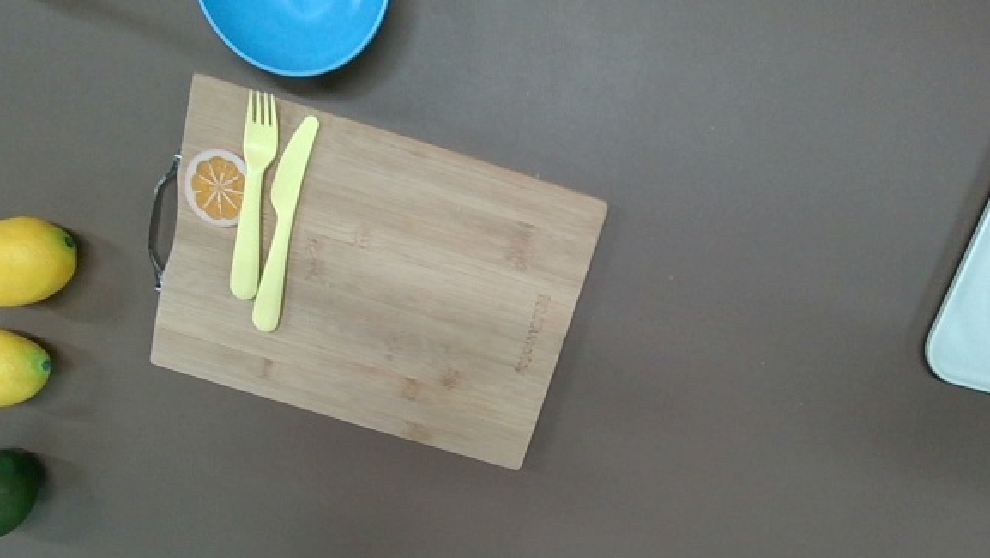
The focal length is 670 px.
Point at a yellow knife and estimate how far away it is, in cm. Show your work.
Pixel: (294, 163)
Edges: (260, 328), (302, 123)
Size in pixels = √((302 - 260)² + (328 - 123)²) = 209 px
Real size ≈ 16.6 cm
Depth = focal length · real size / size in pixels = 670 · 16.6 / 209 = 53.2 cm
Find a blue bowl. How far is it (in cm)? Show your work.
Pixel: (297, 18)
Edges: (208, 18), (383, 18)
Size in pixels = 383 - 208 = 175 px
Real size ≈ 12.0 cm
Depth = focal length · real size / size in pixels = 670 · 12.0 / 175 = 45.9 cm
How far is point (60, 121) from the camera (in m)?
0.52
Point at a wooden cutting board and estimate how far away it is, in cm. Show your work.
Pixel: (438, 263)
Edges: (177, 219), (564, 335)
Size in pixels = √((564 - 177)² + (335 - 219)²) = 404 px
Real size ≈ 32.5 cm
Depth = focal length · real size / size in pixels = 670 · 32.5 / 404 = 53.9 cm
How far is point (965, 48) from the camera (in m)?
0.49
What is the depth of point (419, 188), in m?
0.52
